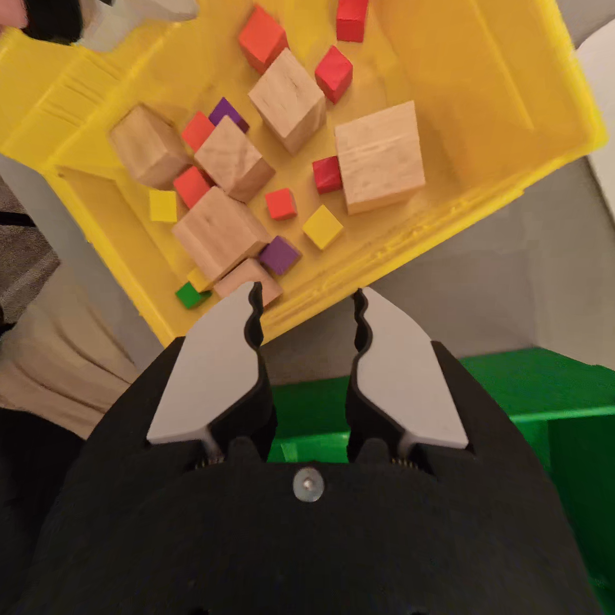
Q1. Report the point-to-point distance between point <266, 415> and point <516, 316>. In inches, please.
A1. They're about 9.6 inches apart.

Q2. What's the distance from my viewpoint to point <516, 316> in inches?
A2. Estimated at 8.8 inches.

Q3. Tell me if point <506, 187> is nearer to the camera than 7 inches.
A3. Yes

